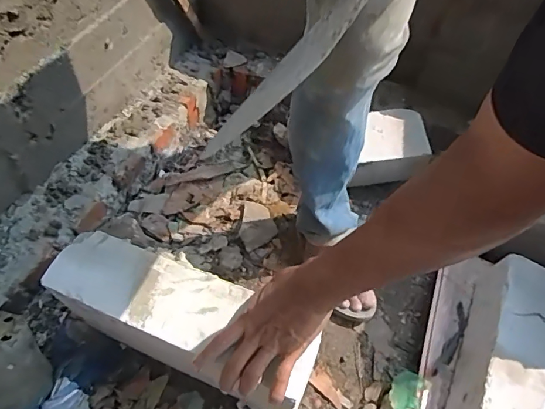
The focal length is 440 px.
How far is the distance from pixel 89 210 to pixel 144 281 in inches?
12.17

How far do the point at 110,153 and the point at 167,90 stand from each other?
0.222m

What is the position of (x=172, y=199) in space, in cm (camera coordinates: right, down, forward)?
(-21.1, -0.9, 90.2)

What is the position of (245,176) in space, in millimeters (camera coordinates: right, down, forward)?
(-63, -60, 973)

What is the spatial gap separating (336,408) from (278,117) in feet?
2.154

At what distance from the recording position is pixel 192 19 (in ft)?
3.316

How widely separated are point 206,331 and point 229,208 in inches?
16.52

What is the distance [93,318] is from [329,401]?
14.97 inches

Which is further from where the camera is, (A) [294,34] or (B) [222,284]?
(A) [294,34]

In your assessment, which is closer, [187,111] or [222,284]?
[222,284]

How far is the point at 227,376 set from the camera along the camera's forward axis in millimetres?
488

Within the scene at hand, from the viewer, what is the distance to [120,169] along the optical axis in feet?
2.788

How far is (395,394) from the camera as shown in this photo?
0.670 meters

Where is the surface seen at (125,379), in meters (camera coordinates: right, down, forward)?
(-0.234, 0.277, 0.665)

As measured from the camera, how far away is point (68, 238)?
76.2 cm

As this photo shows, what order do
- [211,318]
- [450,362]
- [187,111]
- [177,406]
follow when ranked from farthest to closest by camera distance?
1. [187,111]
2. [450,362]
3. [177,406]
4. [211,318]

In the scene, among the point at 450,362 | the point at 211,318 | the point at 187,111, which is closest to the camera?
the point at 211,318

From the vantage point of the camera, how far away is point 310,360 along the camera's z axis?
521mm

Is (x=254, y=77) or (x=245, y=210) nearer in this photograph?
(x=245, y=210)

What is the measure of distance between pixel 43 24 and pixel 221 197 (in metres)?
0.446

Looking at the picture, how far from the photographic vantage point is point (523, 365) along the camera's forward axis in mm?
636

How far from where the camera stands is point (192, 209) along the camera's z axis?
89.7 centimetres

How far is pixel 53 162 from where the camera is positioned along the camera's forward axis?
2.674 ft
